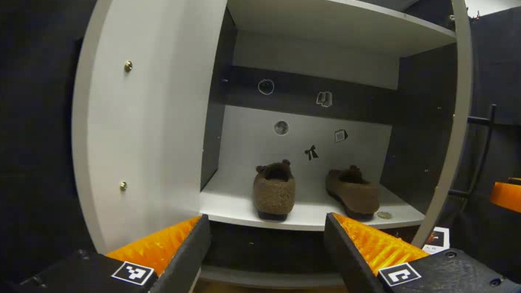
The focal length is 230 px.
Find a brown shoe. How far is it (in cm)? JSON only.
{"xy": [275, 184], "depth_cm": 39.2}
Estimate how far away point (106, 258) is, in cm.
6.7
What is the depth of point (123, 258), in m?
0.076
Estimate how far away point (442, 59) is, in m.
0.431
